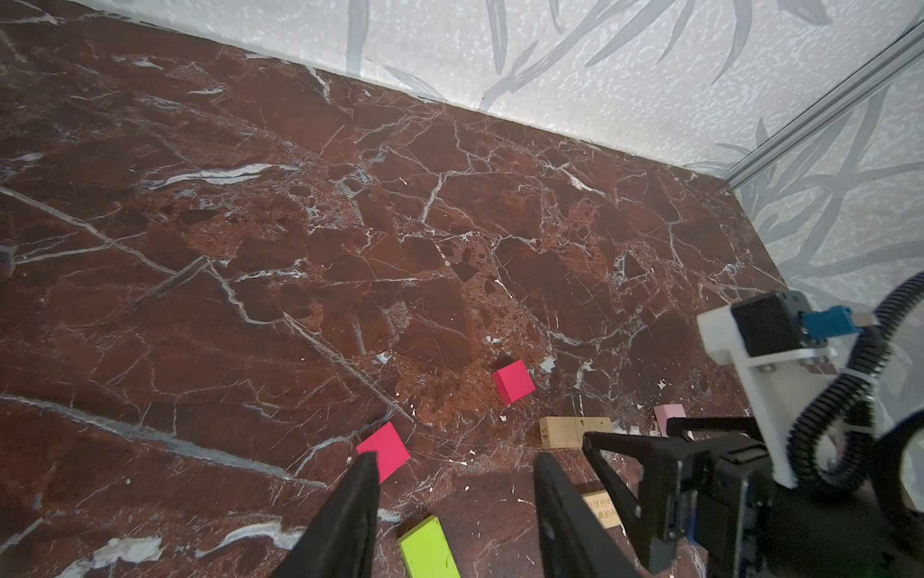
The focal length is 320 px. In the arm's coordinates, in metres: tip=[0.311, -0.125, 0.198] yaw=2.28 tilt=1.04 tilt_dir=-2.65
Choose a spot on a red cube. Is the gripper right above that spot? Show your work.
Red cube: pixel (383, 442)
Going straight down, the gripper lands at: (371, 487)
Gap right in the picture ≈ 0.003 m
Gap up in the picture ≈ 0.028 m
Picture right, in the arm's axes = (cos(yaw), sin(yaw)) = (cos(2.28), sin(2.28)) = (-0.651, 0.759)
Picture up, in the arm's axes = (-sin(yaw), cos(yaw)) = (-0.759, -0.651)
Move = gap right × picture right + gap up × picture up = 0.003 × (-0.651, 0.759) + 0.028 × (-0.759, -0.651) = (-0.023, -0.016) m
Target = tip + move = (0.311, -0.125) + (-0.023, -0.016) = (0.288, -0.141) m
Length of the move = √((-0.023)² + (-0.016)²) = 0.028 m
Lined up (within 0.02 m)? 0.028 ≥ 0.02, so no
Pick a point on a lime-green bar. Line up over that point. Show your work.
Lime-green bar: pixel (425, 548)
Going straight down, the gripper lands at: (371, 487)
Gap right in the picture ≈ 0.040 m
Gap up in the picture ≈ -0.035 m
Picture right, in the arm's axes = (cos(yaw), sin(yaw)) = (cos(2.28), sin(2.28)) = (-0.651, 0.759)
Picture up, in the arm's axes = (-sin(yaw), cos(yaw)) = (-0.759, -0.651)
Move = gap right × picture right + gap up × picture up = 0.040 × (-0.651, 0.759) + (-0.035) × (-0.759, -0.651) = (0.001, 0.053) m
Target = tip + move = (0.311, -0.125) + (0.001, 0.053) = (0.312, -0.072) m
Length of the move = √(0.001² + 0.053²) = 0.053 m
Lined up already (within 0.02 m)? 0.053 ≥ 0.02, so no
